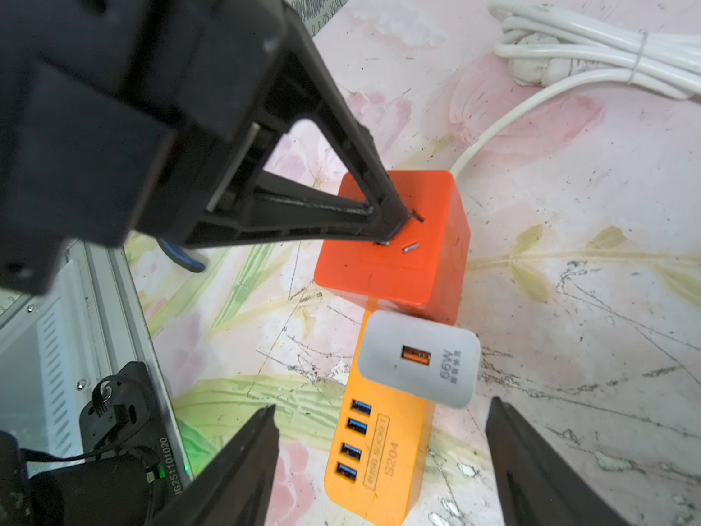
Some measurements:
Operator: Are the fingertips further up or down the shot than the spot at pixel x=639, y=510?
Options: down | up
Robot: up
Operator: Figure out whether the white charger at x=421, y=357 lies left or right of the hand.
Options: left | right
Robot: right
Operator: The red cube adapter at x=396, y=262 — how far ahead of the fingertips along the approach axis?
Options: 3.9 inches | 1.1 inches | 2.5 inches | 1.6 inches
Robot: 2.5 inches
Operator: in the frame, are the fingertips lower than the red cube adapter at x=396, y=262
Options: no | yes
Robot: yes
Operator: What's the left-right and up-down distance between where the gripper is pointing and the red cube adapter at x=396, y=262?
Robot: right: 0.3 inches, up: 0.7 inches
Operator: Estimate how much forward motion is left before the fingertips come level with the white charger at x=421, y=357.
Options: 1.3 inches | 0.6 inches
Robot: 1.3 inches
